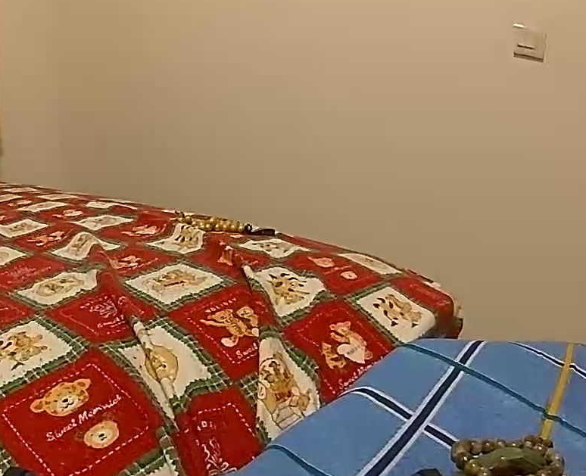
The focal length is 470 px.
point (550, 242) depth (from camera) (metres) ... 1.227
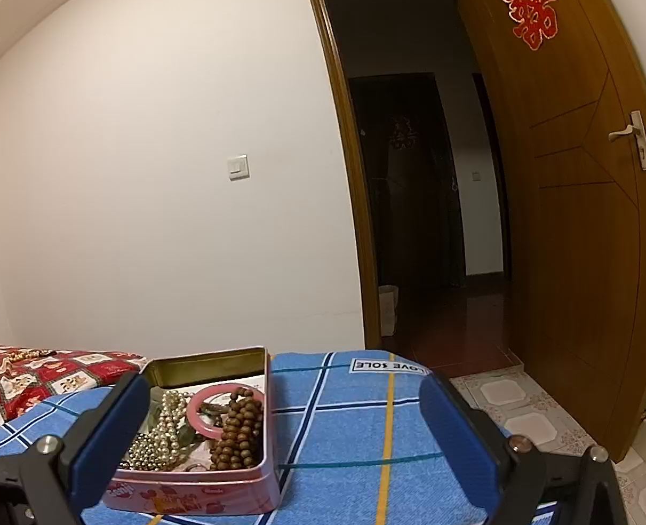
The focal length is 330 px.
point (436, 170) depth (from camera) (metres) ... 2.799
